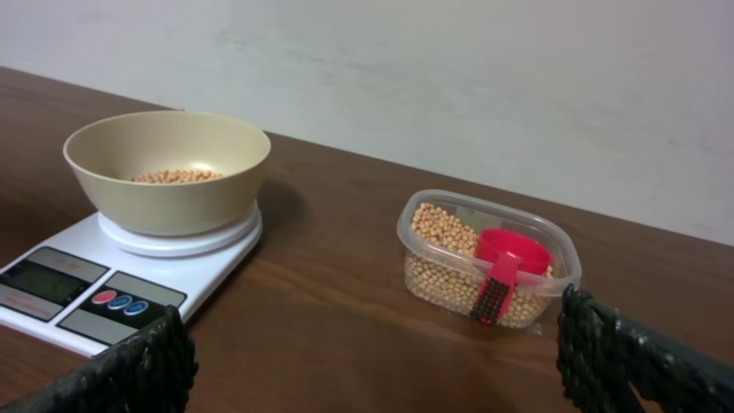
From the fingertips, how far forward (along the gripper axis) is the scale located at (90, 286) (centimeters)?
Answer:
The remaining forward travel before the fingers are even with the scale located at (90, 286) is 15.8 centimeters.
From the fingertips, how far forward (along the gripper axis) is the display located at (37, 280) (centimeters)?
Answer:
The remaining forward travel before the fingers are even with the display located at (37, 280) is 15.8 centimeters.
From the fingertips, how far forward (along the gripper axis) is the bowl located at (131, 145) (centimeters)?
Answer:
The remaining forward travel before the fingers are even with the bowl located at (131, 145) is 28.8 centimeters.
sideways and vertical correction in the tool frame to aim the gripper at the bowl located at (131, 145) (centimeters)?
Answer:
In gripper coordinates, pointing the fingers straight at the bowl located at (131, 145) calls for a shift of 23.4 centimeters to the left and 2.8 centimeters down.
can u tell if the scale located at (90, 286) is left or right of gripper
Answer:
From the hand's current position, the scale located at (90, 286) is to the left.
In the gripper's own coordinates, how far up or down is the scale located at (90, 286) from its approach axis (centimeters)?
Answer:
In the end effector's frame, the vertical correction needed to align with the scale located at (90, 286) is 10.3 centimeters down.
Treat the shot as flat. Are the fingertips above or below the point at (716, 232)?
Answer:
The fingertips appear below the point at (716, 232) in the shot.
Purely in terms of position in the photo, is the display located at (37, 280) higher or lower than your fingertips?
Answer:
In the photo, the display located at (37, 280) appears higher than the fingertips.
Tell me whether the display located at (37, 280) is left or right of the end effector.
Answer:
From the hand's current position, the display located at (37, 280) is to the left.
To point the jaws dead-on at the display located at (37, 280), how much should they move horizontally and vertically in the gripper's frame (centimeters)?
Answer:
The alignment correction needed for the display located at (37, 280) in the gripper frame is 25.0 centimeters to the left and 9.8 centimeters down.
